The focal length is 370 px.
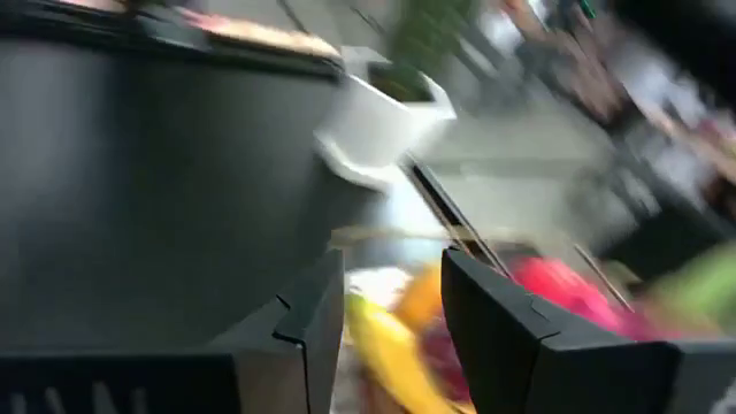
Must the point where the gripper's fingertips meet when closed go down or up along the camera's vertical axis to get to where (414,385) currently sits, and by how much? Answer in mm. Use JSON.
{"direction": "down", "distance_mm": 100}

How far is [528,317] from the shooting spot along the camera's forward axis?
66mm

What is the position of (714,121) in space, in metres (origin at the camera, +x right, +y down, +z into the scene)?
(2.285, -0.541, 2.427)

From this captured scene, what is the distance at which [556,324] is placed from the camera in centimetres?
6.3

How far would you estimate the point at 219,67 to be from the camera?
598mm

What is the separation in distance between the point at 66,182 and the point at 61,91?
0.150 meters

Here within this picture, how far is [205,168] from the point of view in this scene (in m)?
0.429

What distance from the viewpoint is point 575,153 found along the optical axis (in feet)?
11.904

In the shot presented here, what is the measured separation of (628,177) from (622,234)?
69.5cm

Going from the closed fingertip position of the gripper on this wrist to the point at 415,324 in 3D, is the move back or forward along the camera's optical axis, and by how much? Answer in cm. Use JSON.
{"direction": "forward", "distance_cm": 16.3}

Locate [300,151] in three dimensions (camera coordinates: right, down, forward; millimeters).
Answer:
(-91, -74, 526)

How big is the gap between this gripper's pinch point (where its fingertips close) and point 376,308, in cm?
16.4

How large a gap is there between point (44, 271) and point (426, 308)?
29.2cm

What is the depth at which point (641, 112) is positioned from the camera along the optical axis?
2.753 meters

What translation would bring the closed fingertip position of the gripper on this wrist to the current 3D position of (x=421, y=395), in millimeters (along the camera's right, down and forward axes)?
(26, 105, 132)

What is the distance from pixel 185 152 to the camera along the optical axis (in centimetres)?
43.4

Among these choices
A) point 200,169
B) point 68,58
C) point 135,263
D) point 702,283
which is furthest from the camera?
point 68,58

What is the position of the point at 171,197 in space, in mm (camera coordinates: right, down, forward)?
(-199, -7, 383)

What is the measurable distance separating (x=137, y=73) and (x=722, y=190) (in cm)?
325.0

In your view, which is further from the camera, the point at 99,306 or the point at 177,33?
the point at 177,33

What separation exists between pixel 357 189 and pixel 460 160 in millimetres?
2222

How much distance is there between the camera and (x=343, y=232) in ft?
1.467

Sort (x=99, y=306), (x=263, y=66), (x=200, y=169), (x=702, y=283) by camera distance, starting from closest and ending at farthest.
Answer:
(x=702, y=283) → (x=99, y=306) → (x=200, y=169) → (x=263, y=66)

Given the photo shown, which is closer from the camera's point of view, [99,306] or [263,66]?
[99,306]

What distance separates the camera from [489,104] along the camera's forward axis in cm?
357.9

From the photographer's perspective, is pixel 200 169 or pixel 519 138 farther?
pixel 519 138

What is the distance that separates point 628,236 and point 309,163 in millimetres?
2499
